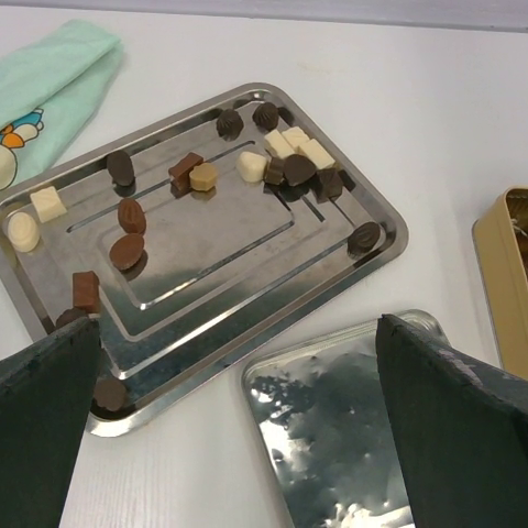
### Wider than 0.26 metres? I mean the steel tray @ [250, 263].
yes

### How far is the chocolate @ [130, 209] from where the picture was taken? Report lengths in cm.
44.4 centimetres

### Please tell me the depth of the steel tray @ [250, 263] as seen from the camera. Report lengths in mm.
443 millimetres

